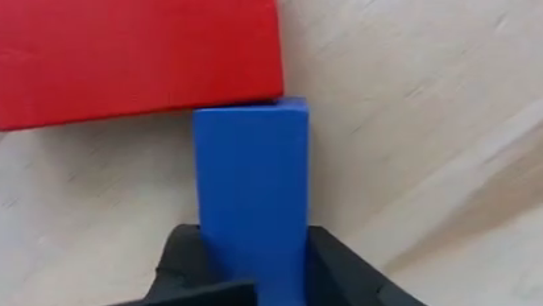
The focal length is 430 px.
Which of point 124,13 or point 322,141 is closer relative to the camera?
point 124,13

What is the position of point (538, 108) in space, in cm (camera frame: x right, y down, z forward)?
(6.2, -1.0, 10.0)

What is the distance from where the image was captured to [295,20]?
9.2 centimetres

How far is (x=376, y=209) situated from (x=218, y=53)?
0.178 ft

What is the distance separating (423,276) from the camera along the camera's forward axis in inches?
4.34

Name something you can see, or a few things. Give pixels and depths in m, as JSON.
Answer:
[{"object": "red bar block", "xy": [119, 30], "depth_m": 0.076}, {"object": "blue bar block", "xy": [249, 185], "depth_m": 0.086}]

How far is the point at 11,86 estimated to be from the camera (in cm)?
7.7

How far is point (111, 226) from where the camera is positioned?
102 millimetres

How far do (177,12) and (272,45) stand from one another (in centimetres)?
1.8

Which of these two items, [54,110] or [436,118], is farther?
[436,118]

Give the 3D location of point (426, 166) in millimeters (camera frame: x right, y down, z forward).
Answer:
(37, 3, 103)

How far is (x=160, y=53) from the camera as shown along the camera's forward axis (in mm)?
78

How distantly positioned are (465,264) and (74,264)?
0.10 metres

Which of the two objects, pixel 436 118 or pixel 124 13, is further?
pixel 436 118

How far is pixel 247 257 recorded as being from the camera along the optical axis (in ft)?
0.30

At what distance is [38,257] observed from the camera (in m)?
0.10

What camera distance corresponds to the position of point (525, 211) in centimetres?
10.7
